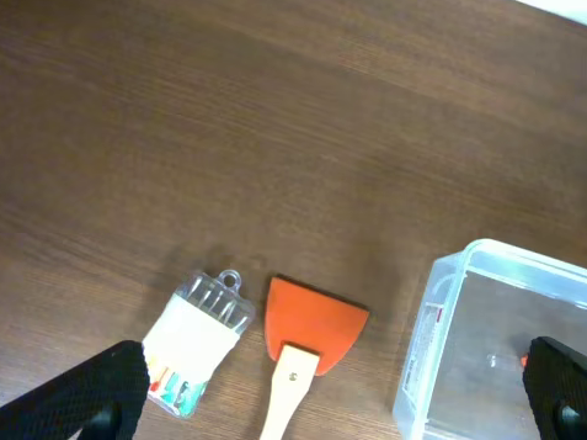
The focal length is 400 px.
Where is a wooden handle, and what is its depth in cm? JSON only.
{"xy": [295, 367], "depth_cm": 35.5}
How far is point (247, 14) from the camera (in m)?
0.418
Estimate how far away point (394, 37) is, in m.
0.432
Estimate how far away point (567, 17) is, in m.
0.462
